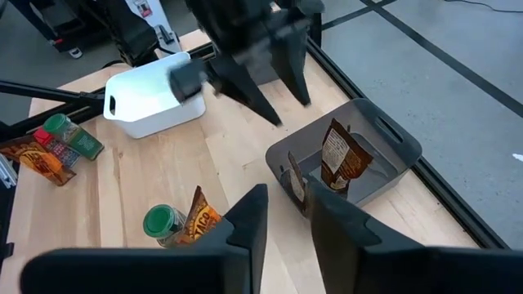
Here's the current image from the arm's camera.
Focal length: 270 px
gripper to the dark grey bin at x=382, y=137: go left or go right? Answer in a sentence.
With the gripper as reference, the dark grey bin sits to the right.
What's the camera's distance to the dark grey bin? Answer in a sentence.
The distance between the lens and the dark grey bin is 44.3 centimetres.
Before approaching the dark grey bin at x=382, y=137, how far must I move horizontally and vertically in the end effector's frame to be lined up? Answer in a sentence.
To center the dark grey bin at x=382, y=137 on the tool axis, the gripper moves 18.9 centimetres right and 8.5 centimetres down.
